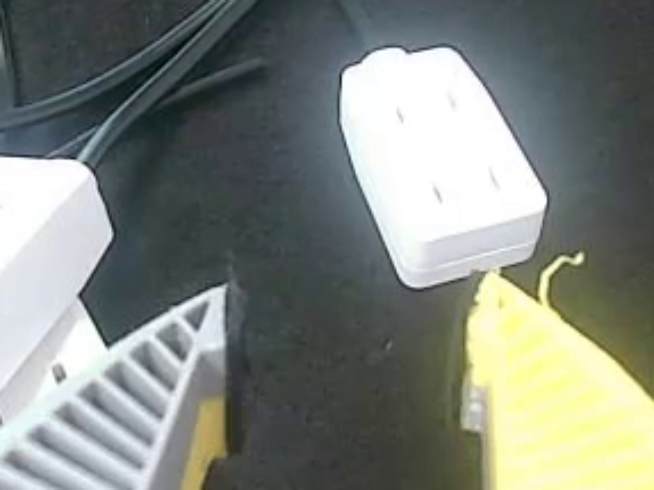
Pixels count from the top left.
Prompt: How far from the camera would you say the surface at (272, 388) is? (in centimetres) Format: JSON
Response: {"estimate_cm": 20.5}

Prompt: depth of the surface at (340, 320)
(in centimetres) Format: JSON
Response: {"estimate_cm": 21.3}

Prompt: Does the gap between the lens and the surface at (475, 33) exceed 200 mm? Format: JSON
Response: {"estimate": true}

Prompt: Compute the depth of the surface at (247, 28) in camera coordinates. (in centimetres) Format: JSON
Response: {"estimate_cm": 25.2}

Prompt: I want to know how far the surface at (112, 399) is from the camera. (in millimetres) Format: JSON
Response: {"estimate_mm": 100}

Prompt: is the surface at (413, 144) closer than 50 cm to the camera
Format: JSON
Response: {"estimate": true}

